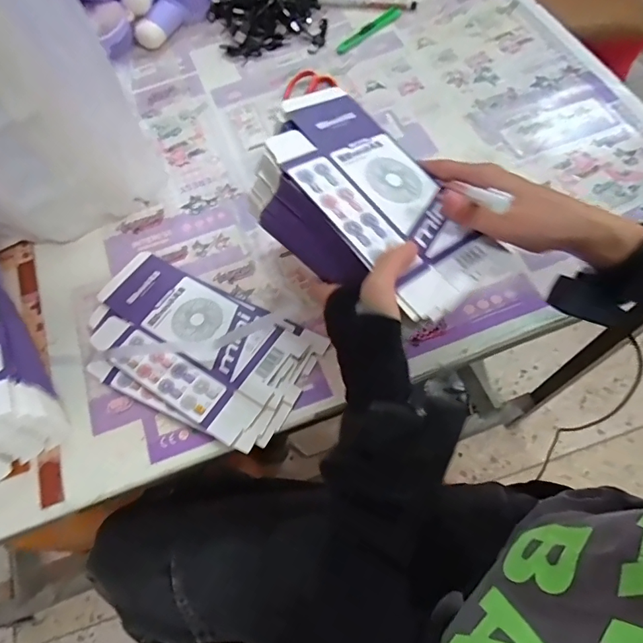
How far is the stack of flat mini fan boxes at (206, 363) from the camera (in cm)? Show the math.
Endpoints: (97, 295), (299, 396)
Actual span ≈ 22.1 cm
Span in pixels = √((299 - 97)² + (396 - 295)²) = 226 px
Focal length ≈ 460 px
Depth = focal length × actual span / span in pixels = 460 × 22.1 / 226 = 45.0 cm
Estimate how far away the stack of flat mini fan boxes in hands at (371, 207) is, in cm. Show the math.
Endpoints: (282, 101), (475, 288)
Actual span ≈ 23.6 cm
Span in pixels = √((475 - 282)² + (288 - 101)²) = 269 px
Depth = focal length × actual span / span in pixels = 460 × 23.6 / 269 = 40.4 cm
